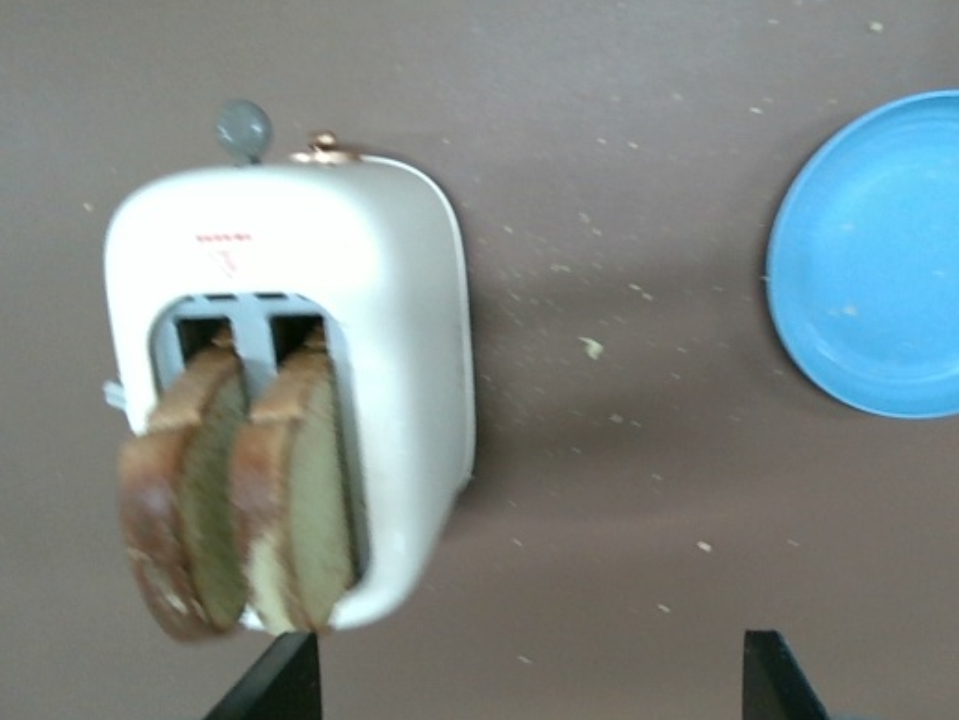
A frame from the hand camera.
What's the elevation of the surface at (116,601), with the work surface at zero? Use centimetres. Its height is 0.0 cm.
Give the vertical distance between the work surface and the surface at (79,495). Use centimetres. It's 0.0 cm up.
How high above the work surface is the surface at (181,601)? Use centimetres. It's 23.0 cm up.
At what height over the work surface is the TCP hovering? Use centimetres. The tips are 32.0 cm up.
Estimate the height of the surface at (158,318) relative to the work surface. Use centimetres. Its height is 16.0 cm.
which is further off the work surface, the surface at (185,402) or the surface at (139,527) It's the surface at (139,527).
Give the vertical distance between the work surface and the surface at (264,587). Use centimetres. Its height is 23.2 cm.
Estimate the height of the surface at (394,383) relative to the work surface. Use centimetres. It's 15.6 cm up.
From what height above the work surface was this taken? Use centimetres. The camera is at 45.9 cm.
